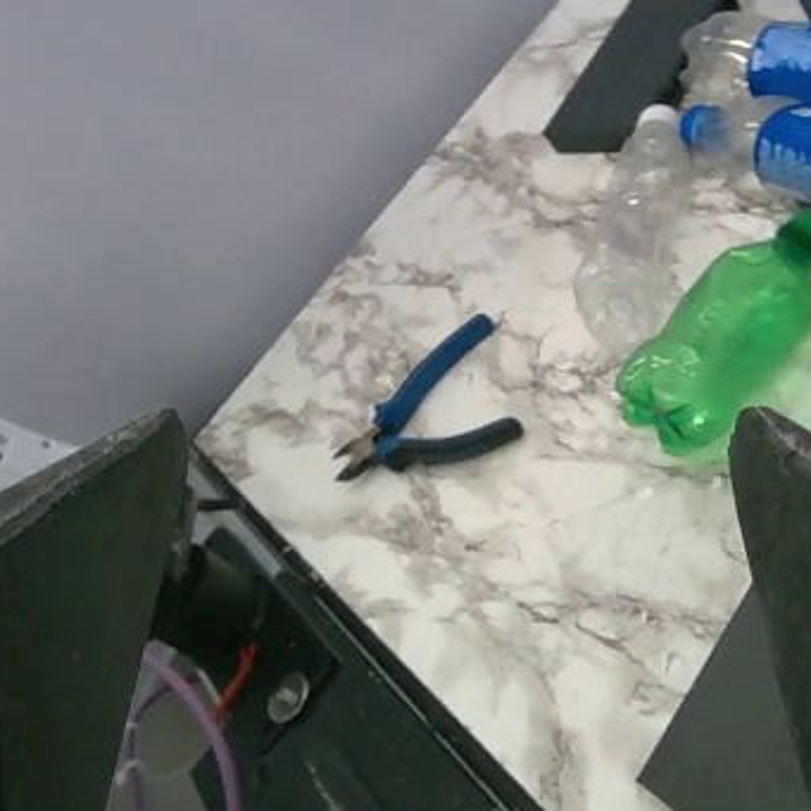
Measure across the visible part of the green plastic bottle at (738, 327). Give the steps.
Real span: about 5.9 cm
Edges: (690, 289), (781, 362)
Span in pixels = sqrt((781 - 690)^2 + (362 - 289)^2) = 117 px
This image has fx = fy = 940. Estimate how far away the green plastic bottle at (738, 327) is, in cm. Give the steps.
Distance = focal length * real span / span in pixels = 940 * 5.9 / 117 = 47.4 cm
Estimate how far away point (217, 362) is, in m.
0.88
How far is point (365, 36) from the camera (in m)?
0.88
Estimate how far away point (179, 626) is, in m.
0.57
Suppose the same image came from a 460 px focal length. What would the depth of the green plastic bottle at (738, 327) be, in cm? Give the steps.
Distance = focal length * real span / span in pixels = 460 * 5.9 / 117 = 23.2 cm
